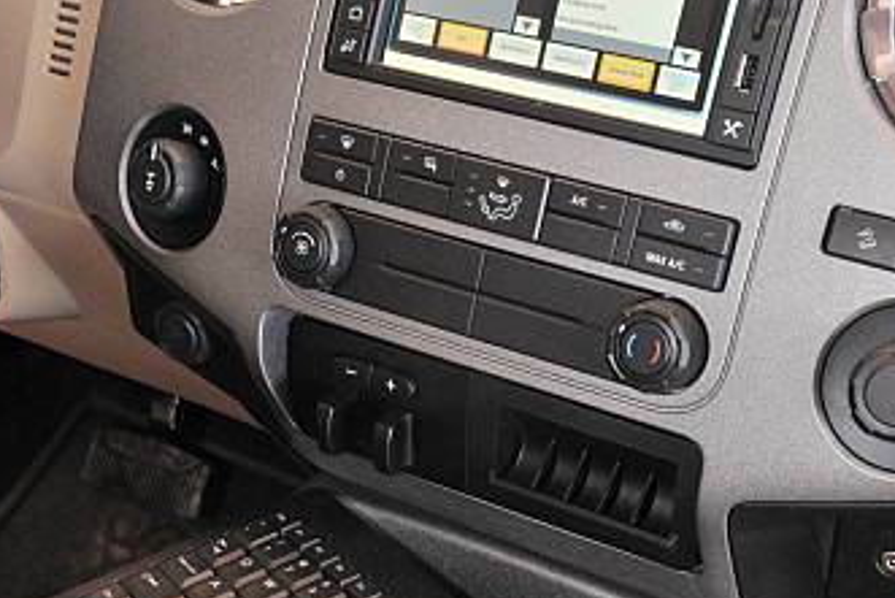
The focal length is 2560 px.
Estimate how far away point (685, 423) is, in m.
0.991
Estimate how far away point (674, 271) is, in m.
0.981
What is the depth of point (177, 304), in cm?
113.0
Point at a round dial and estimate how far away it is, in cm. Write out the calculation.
Pixel: (174, 179)
Edge pixels: (171, 247), (177, 109)
Apparent size = √((177 - 171)² + (247 - 109)²) = 138 px
True size ≈ 5.9 cm
Distance = focal length × true size / apparent size = 2560 × 5.9 / 138 = 109.4 cm
